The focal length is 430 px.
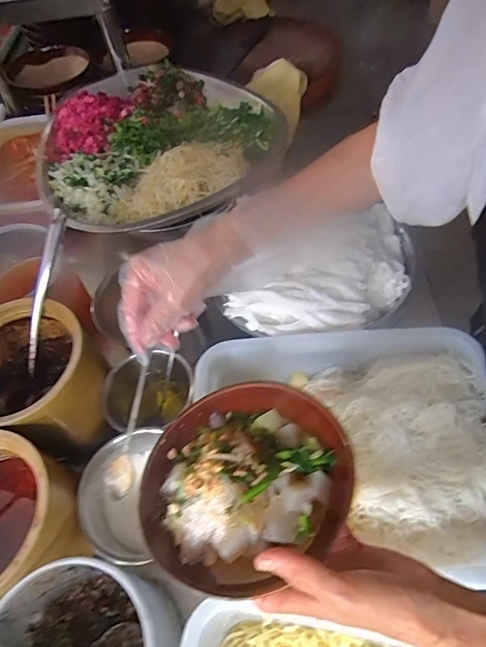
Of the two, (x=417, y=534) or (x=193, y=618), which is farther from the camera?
(x=417, y=534)

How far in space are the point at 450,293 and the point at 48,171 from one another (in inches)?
27.28

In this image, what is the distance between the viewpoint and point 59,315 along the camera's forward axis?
531mm

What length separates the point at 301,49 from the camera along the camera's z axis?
1.12 m

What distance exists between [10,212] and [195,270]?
569 millimetres

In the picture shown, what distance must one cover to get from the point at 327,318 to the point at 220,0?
1323mm

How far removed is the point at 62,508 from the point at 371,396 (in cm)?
36.1

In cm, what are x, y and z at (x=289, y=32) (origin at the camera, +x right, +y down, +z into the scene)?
(12.9, -81.2, 119.2)

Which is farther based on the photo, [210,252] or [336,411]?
[336,411]

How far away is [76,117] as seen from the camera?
29.65 inches

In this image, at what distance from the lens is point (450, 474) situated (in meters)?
0.44

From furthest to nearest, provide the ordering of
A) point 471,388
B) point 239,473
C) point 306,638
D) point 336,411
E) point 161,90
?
point 161,90
point 336,411
point 471,388
point 306,638
point 239,473

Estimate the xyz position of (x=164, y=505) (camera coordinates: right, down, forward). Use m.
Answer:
(-0.069, 0.160, 0.376)

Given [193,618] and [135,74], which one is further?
[135,74]

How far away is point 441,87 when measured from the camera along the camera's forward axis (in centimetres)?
30.2

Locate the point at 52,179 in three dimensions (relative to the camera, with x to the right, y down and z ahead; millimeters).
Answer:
(-303, -230, 682)

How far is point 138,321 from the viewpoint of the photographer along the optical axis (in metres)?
0.40

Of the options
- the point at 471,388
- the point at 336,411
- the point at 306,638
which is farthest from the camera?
the point at 336,411

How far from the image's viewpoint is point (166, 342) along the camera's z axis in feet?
1.35

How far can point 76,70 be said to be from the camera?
3.547ft

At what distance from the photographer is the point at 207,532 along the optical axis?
0.34 meters

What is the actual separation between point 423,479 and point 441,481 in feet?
0.06

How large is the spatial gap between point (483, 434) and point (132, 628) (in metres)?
0.41
